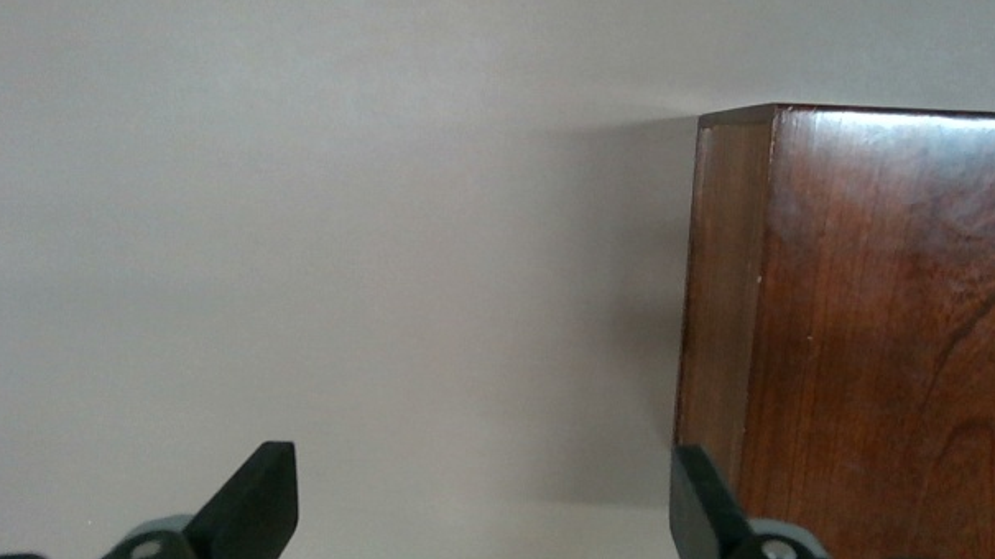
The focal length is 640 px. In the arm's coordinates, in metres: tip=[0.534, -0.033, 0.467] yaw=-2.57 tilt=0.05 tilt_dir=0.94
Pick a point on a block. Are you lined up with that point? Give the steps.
Block: pixel (864, 365)
Where the gripper would land: (536, 248)
Offset right in the picture ≈ 0.223 m
Offset up in the picture ≈ -0.056 m
Picture right, in the arm's axes = (cos(yaw), sin(yaw)) = (cos(-2.57), sin(-2.57)) = (-0.841, -0.541)
Picture up, in the arm's axes = (-sin(yaw), cos(yaw)) = (0.541, -0.841)
Move = offset right · picture right + offset up · picture up = 0.223 · (-0.841, -0.541) + (-0.056) · (0.541, -0.841) = (-0.218, -0.074) m
Target = tip + move = (0.534, -0.033) + (-0.218, -0.074) = (0.316, -0.107) m
Distance to move = √((-0.218)² + (-0.074)²) = 0.230 m
Lined up (within 0.02 m)? 0.230 ≥ 0.02, so no
